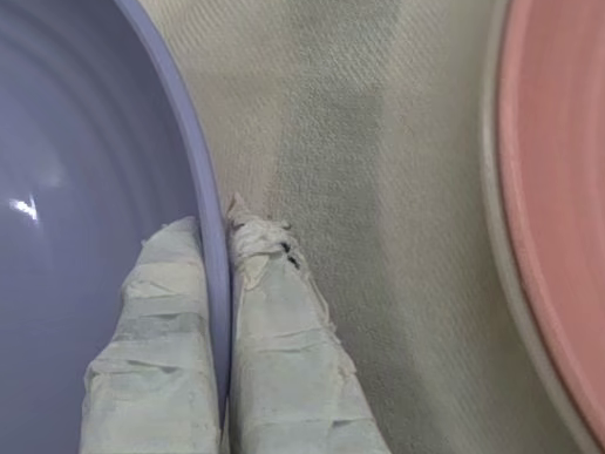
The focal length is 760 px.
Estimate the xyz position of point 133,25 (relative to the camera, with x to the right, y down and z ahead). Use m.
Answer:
(-0.030, -0.035, 0.130)

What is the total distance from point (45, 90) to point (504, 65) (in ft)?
0.296

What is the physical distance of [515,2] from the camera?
0.492ft

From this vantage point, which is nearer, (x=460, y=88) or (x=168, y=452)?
(x=168, y=452)

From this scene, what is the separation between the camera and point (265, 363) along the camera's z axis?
100mm

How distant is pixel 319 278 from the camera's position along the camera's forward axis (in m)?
0.158

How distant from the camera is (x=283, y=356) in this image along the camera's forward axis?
101 millimetres

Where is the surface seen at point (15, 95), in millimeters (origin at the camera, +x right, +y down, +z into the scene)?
(-62, -29, 157)

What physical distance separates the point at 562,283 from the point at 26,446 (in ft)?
0.346

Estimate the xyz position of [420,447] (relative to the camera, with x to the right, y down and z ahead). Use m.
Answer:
(0.022, 0.042, 0.149)

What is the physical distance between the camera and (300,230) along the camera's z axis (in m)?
0.160

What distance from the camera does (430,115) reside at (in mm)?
159

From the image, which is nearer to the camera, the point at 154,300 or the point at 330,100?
the point at 154,300

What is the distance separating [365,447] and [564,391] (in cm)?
6.3

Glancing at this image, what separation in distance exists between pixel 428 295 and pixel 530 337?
0.064 ft

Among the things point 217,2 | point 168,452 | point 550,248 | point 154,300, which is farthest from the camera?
point 217,2

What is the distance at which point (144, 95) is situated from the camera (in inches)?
5.69

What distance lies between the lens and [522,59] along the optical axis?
0.487 ft

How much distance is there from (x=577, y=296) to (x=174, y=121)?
0.244 feet

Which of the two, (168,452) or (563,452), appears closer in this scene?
(168,452)

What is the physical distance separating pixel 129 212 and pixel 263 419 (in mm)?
69

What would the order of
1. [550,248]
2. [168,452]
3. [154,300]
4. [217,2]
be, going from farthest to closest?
[217,2]
[550,248]
[154,300]
[168,452]

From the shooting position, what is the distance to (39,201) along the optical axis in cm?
15.3
